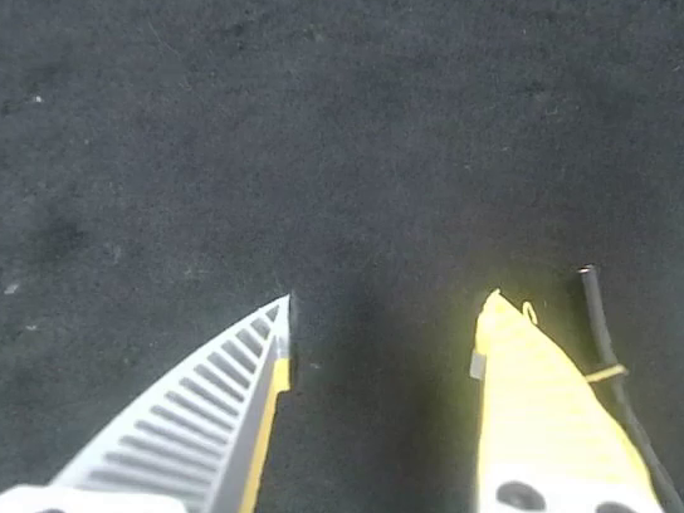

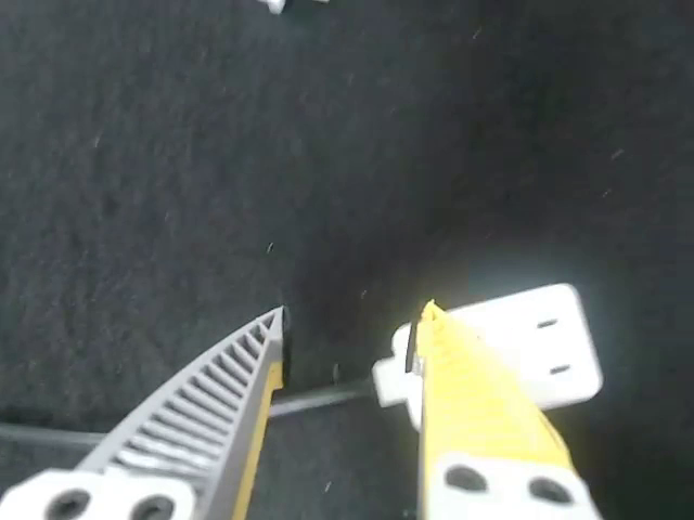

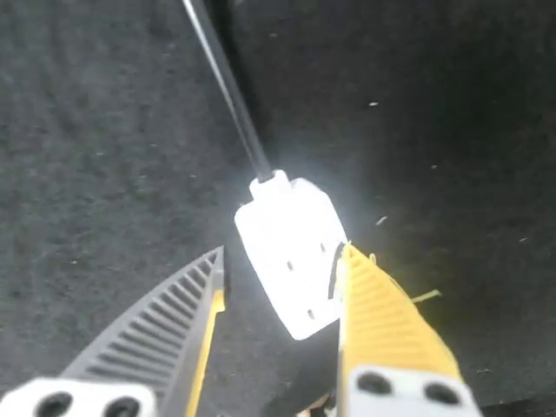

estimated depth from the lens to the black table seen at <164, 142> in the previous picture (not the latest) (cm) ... 16
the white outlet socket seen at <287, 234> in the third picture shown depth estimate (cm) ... 12
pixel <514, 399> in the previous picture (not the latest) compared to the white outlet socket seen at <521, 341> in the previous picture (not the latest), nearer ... pixel <514, 399> in the previous picture (not the latest)
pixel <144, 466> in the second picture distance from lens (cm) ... 7
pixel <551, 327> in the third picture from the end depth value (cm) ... 16
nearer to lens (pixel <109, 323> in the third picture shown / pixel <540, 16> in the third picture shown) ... pixel <540, 16> in the third picture shown
